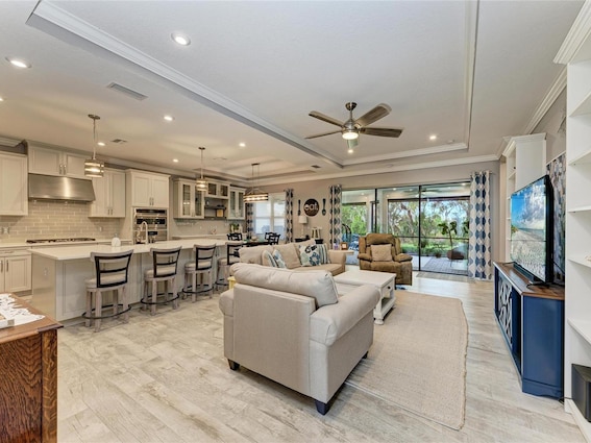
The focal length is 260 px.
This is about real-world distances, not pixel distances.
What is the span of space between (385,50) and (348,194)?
5.53 m

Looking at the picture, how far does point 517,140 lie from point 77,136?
674 centimetres

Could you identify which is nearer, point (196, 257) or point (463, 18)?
point (463, 18)

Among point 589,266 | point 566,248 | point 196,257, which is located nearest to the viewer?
point 589,266

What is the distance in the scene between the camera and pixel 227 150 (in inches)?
219

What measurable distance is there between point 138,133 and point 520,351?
227 inches

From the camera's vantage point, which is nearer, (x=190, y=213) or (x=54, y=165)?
(x=54, y=165)

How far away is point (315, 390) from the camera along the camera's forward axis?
5.98ft

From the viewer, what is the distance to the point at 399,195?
6970mm

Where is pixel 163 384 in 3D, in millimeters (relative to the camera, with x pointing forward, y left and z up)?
(2224, 1077, -1331)

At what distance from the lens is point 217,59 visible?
8.41 ft

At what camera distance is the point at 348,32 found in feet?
7.05

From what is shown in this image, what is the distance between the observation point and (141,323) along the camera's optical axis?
3.50 meters

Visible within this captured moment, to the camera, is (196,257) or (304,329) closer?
(304,329)

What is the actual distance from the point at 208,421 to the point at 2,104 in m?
4.54

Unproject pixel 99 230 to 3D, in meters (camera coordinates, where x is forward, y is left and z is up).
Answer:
(6.21, 4.41, -0.21)

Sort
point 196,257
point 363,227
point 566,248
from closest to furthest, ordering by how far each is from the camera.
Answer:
point 566,248 < point 196,257 < point 363,227

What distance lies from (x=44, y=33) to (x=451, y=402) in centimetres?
418

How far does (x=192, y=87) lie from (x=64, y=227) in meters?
4.76

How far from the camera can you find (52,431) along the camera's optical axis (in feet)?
4.34

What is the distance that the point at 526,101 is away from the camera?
3.10 metres

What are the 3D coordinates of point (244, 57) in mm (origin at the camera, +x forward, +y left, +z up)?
(2516, 474, 1539)

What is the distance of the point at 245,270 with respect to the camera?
7.51ft
